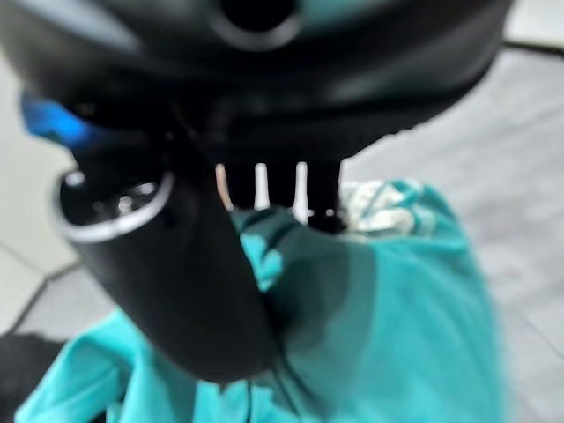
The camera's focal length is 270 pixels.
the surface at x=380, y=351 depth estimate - 3.8 in
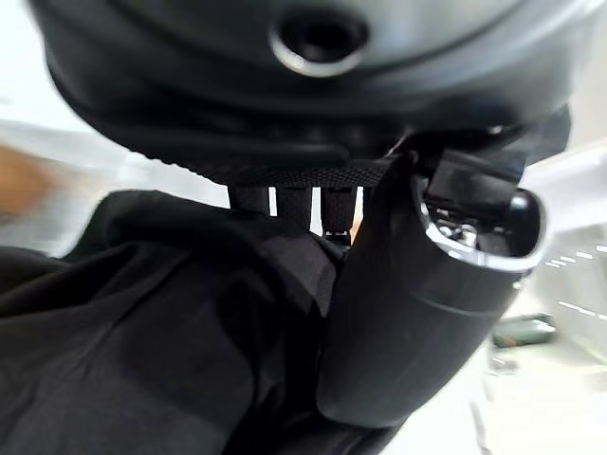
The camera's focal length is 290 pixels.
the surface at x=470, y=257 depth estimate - 2.4 in
